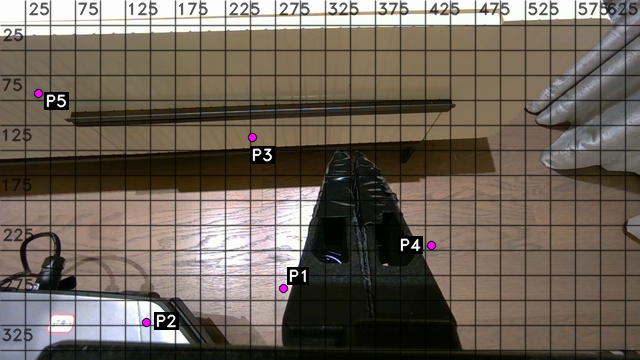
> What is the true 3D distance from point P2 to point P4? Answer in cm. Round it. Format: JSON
{"answer_cm": 55}
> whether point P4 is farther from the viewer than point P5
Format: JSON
{"answer": true}
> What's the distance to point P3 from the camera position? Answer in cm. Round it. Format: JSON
{"answer_cm": 60}
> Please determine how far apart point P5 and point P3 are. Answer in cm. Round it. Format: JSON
{"answer_cm": 31}
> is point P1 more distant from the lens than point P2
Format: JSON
{"answer": true}
